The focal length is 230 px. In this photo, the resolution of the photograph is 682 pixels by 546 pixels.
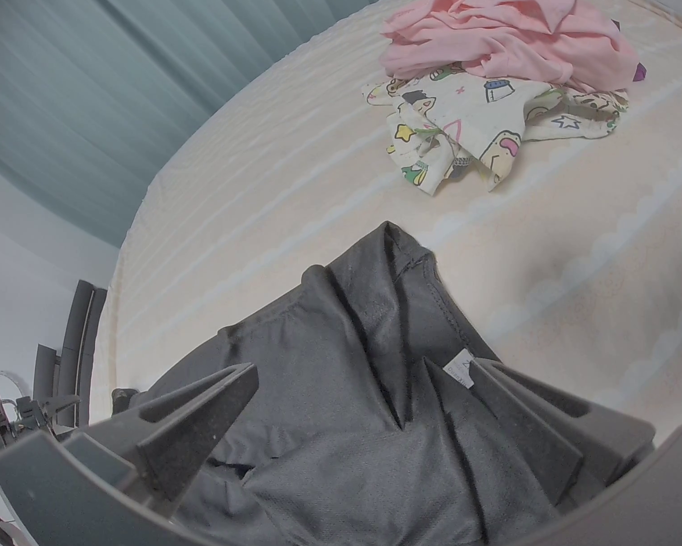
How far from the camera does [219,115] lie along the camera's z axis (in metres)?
0.78

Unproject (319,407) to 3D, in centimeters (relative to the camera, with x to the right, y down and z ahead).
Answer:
(-1.7, 10.0, 16.2)

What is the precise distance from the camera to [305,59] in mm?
545

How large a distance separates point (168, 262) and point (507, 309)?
542 mm

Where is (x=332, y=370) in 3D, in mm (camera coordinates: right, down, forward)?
(-6, 71, 166)

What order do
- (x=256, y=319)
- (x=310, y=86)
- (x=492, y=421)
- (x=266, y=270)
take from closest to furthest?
(x=492, y=421)
(x=256, y=319)
(x=266, y=270)
(x=310, y=86)

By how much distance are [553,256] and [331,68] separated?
0.55m

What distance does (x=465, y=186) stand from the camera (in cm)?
16.4

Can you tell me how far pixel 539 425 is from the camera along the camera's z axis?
44mm

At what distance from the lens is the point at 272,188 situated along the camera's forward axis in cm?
30.2

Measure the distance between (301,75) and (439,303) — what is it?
0.65 meters

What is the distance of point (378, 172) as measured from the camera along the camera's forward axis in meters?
0.21

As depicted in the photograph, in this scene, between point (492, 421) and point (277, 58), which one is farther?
point (277, 58)

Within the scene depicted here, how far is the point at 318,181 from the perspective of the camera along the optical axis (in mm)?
256

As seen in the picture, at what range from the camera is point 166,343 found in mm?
316

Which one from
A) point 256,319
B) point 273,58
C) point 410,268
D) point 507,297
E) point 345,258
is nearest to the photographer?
point 507,297

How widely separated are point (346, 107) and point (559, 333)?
14.33 inches

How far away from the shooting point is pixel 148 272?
47.8cm

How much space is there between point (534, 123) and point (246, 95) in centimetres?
93.7

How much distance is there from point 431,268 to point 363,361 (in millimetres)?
78

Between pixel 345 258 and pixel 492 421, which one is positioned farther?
pixel 345 258

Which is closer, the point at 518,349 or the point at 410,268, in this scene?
the point at 518,349

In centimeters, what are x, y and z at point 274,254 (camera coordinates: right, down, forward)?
(-7.2, -2.0, 24.9)
